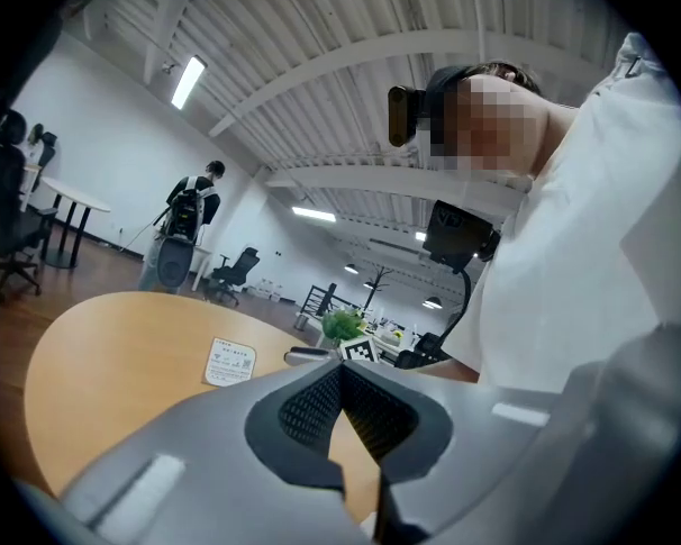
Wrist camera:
Quick one: depth of the spot at (294, 266)? (in meters) Just the number.
Answer: 5.50
What is the depth value of the spot at (262, 309)? (in meters) Just the number.
Answer: 3.68
Give me the depth of the spot at (359, 276). (in meters) Just the number.
Answer: 5.21
Checking: how far is the spot at (268, 162) from my camera right now? (in meters) Just the number.
Answer: 3.34
The spot at (364, 175) closer than the spot at (430, 315)?
Answer: yes
depth from camera for the spot at (272, 203)
(in meters) Just the number.
Answer: 4.26
